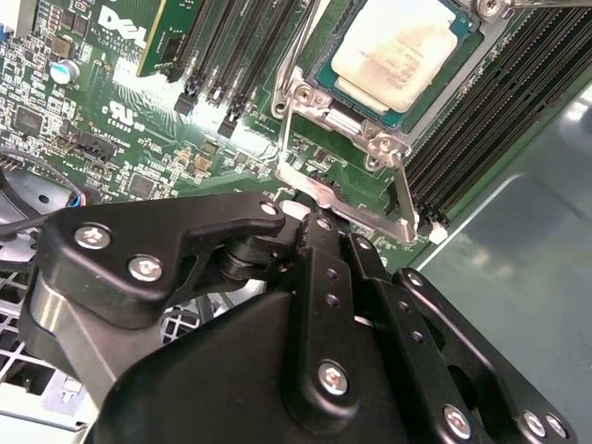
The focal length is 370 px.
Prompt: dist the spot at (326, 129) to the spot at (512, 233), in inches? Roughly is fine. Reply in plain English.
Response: ~4 inches

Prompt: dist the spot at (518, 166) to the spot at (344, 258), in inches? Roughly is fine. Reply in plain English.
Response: ~5 inches

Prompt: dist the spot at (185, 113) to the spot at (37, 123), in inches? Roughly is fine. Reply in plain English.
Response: ~3 inches

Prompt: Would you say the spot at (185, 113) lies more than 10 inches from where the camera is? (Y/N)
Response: N

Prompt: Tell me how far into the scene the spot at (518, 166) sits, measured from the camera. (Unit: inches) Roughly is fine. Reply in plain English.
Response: Its depth is about 7 inches.

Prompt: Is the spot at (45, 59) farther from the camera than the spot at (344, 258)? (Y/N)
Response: Y

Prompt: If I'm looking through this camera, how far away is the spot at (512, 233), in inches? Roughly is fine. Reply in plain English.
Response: It's about 7 inches away.

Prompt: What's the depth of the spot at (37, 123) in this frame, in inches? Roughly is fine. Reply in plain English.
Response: Close to 7 inches.

